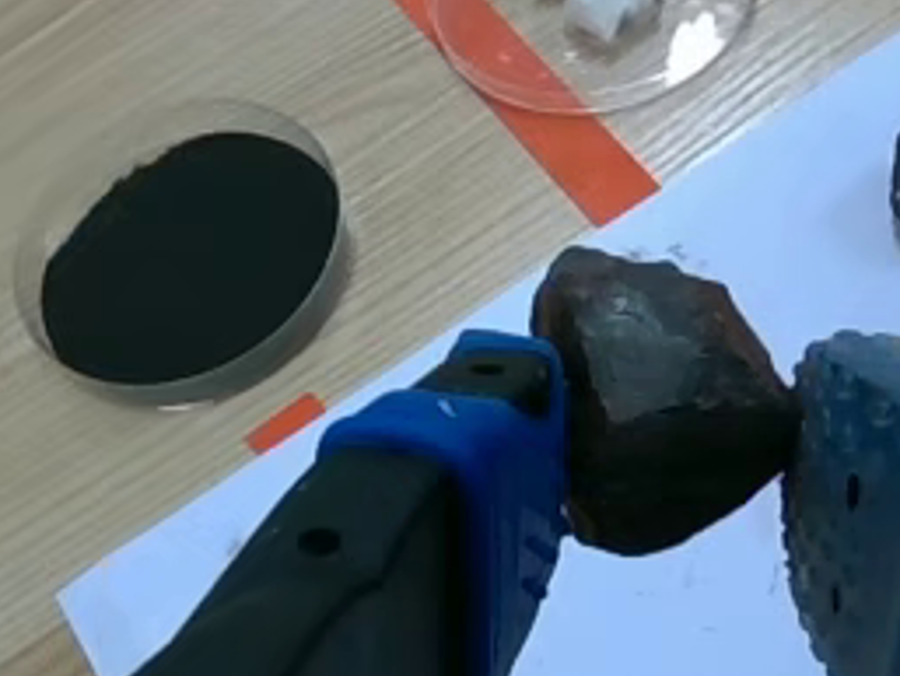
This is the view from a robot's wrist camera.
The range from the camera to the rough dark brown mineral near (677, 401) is 13.7 cm.
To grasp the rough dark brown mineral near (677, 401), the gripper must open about 2.1 cm.
